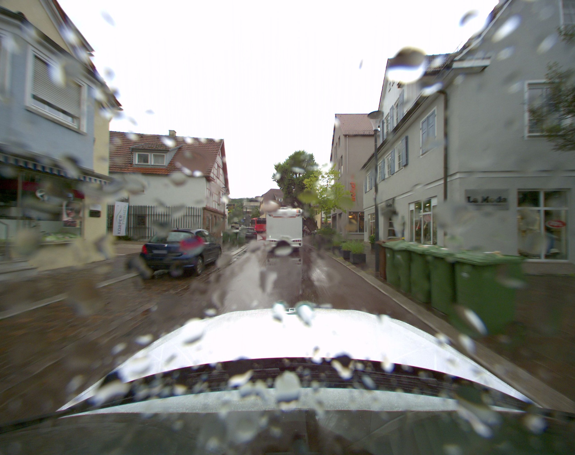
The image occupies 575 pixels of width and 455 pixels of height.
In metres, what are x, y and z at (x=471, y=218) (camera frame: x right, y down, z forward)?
(5.60, -0.24, 6.69)

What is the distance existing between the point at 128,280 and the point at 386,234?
43.2ft

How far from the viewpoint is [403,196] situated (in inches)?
424

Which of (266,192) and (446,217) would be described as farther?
(266,192)

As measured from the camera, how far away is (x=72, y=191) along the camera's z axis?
7622 millimetres

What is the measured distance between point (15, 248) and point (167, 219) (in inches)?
510

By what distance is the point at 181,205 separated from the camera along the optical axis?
18.7 m

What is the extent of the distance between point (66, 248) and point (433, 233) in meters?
13.2

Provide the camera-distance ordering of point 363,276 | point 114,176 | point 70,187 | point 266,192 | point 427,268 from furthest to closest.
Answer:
point 266,192 → point 114,176 → point 70,187 → point 363,276 → point 427,268

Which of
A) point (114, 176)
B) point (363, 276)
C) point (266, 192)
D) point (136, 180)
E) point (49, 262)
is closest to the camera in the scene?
point (363, 276)

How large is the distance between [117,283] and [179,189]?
1470cm

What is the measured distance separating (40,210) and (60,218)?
5.93ft

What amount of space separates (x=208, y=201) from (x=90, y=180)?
40.7 feet

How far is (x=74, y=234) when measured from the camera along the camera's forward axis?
24.7 feet

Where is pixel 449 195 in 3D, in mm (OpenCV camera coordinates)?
(5266, -1002, 7164)

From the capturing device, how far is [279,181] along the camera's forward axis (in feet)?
86.0

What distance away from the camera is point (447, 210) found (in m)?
7.27

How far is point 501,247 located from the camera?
6.60 m

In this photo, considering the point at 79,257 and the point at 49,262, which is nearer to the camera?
the point at 49,262

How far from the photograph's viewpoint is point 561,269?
639 cm

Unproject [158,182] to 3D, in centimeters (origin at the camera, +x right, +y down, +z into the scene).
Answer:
(-1142, -367, 1842)

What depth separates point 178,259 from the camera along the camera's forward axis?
6.01 metres

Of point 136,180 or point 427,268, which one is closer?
point 427,268
